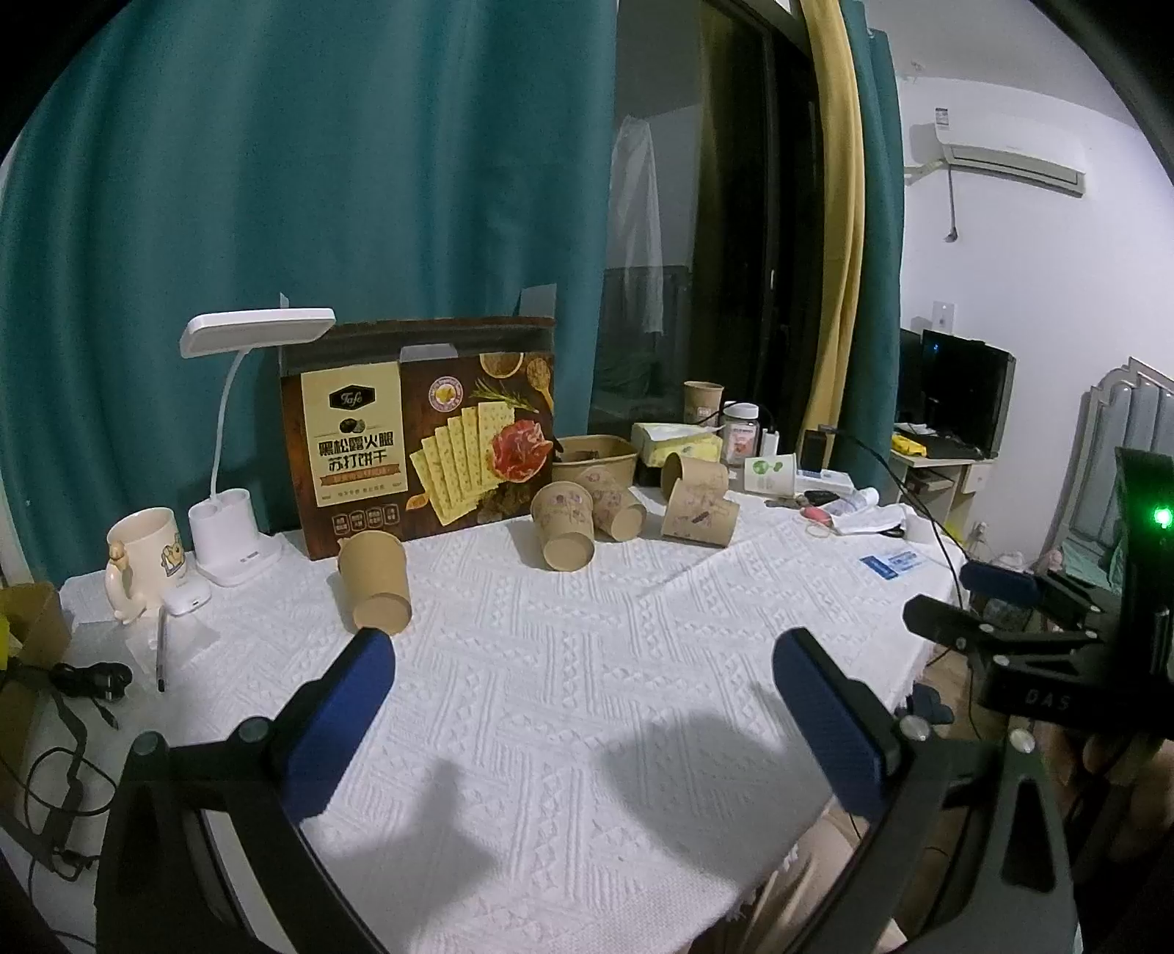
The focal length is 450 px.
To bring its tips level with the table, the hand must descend 18 cm.
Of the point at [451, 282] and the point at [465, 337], the point at [451, 282] is higher.
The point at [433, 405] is 16 cm above the table.
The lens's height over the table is 26 cm.
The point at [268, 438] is 12 cm above the table.
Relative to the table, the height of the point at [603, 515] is 3 cm.
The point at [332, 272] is 33 cm above the table.
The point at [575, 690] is 0 cm above the table.
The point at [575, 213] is 41 cm above the table.
